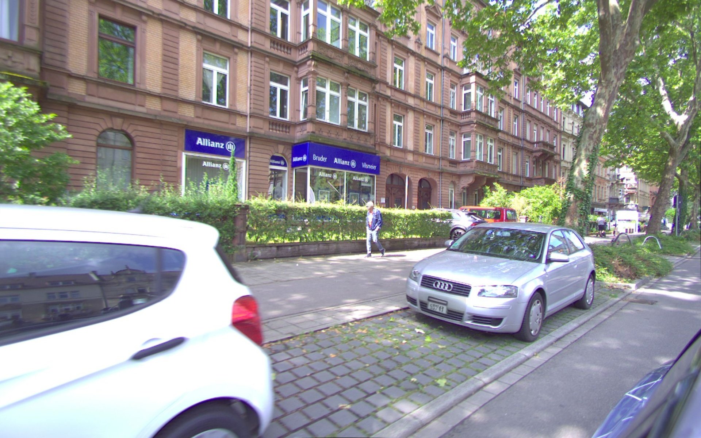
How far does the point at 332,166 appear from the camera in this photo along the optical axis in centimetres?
1762

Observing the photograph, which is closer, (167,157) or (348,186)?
(167,157)

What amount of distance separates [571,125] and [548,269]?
51606 millimetres

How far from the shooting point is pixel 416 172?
25.0 metres

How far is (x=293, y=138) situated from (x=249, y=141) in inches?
87.3

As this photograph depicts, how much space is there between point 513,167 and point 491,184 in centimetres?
692

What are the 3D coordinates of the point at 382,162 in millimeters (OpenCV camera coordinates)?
(2275, -3103, 22277)

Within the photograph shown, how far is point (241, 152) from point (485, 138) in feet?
70.5

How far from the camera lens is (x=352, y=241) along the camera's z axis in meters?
12.4

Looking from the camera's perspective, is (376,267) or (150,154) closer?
(376,267)

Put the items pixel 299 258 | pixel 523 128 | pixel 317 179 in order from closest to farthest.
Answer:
pixel 299 258
pixel 317 179
pixel 523 128

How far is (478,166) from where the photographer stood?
27930 millimetres

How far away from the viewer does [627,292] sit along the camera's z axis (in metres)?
7.80

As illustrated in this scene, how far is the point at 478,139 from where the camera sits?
28370 mm

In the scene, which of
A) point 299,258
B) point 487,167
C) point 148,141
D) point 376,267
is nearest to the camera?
point 376,267

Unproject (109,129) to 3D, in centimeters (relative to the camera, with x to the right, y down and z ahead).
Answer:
(-848, -296, 1299)

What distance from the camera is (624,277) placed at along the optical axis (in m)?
8.76

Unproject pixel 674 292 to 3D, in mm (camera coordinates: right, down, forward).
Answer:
(7178, 1630, 7921)

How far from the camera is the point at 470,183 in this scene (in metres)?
28.6

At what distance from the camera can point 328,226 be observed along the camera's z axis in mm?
11656

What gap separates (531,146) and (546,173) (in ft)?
17.7

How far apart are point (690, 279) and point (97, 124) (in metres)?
18.4

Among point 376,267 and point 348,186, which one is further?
point 348,186
